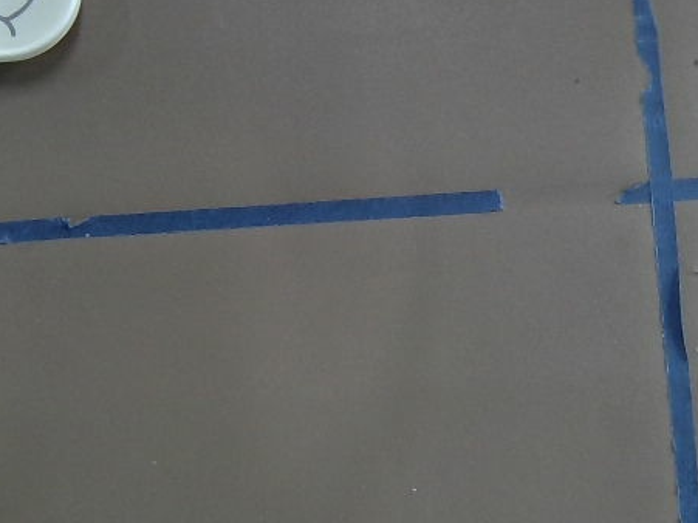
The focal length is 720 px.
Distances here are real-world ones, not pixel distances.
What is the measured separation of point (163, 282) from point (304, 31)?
5.17 inches

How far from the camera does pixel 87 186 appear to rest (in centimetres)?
31.6

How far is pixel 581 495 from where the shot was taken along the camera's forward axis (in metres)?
0.33

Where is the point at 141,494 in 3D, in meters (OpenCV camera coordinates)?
(-0.091, 0.103, 0.313)

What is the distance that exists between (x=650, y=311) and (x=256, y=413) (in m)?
0.18

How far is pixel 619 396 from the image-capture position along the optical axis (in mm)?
328

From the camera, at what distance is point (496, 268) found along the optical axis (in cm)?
32.6

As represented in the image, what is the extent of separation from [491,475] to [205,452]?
12.6cm

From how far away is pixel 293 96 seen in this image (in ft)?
1.06

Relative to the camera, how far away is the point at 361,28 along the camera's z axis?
32.6 centimetres

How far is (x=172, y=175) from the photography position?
12.55 inches

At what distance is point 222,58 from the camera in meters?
0.32

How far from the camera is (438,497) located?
1.054 ft

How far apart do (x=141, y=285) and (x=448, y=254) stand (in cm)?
13.8

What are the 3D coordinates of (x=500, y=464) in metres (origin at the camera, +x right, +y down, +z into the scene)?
(0.066, 0.089, 0.323)

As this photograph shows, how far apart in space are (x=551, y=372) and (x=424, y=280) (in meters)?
0.07

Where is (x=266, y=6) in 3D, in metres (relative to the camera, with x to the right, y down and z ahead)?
(-0.038, -0.117, 0.324)

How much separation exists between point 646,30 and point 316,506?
26.1 centimetres
